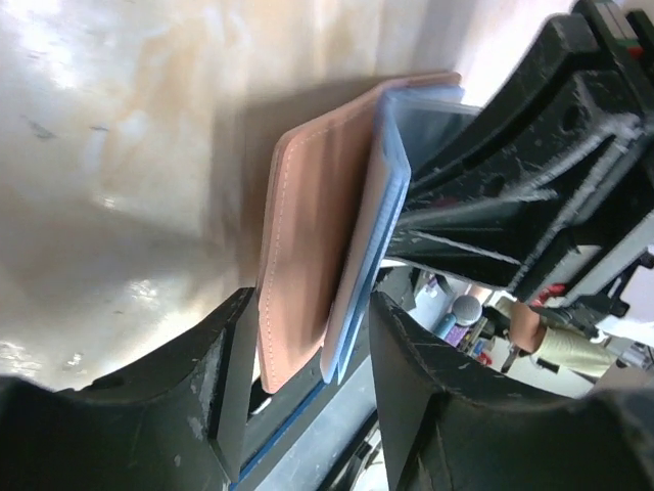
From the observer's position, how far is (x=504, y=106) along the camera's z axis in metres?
0.159

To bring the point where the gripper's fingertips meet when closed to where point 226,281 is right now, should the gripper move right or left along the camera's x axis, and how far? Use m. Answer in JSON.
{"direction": "left", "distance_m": 0.031}

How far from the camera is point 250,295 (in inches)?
5.30

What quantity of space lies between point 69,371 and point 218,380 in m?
0.060

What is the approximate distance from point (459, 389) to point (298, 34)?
0.332ft

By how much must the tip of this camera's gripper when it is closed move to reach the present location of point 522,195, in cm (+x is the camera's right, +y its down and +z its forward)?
(7.2, -3.6, 0.3)

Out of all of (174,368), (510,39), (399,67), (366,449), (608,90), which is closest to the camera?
(174,368)

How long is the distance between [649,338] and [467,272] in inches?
10.04

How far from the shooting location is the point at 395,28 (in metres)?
0.163

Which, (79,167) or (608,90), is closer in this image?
(79,167)

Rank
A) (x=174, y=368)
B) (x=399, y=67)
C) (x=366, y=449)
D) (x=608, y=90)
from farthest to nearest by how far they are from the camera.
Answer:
1. (x=366, y=449)
2. (x=399, y=67)
3. (x=608, y=90)
4. (x=174, y=368)

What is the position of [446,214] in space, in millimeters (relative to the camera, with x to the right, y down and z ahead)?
(45, -12, 170)

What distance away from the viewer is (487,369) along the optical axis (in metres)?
0.083

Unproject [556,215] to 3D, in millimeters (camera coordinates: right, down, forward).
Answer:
(79, -10, 155)

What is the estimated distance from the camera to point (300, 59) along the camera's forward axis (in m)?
0.129

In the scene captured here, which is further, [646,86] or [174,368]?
[646,86]

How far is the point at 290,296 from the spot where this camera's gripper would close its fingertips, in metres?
0.007

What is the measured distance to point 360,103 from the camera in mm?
153

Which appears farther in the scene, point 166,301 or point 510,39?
point 510,39

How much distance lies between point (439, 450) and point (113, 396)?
4.8 cm

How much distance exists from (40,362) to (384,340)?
87mm

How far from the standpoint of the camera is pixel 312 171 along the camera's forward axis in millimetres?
135

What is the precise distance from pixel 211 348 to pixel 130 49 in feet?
0.204

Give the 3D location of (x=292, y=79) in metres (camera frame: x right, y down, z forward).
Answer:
(-0.010, -0.049, 0.131)

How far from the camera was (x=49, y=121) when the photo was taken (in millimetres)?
80

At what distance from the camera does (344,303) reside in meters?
0.158

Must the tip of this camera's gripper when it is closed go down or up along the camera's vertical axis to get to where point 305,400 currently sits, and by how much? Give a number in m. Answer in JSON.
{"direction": "down", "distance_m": 0.099}
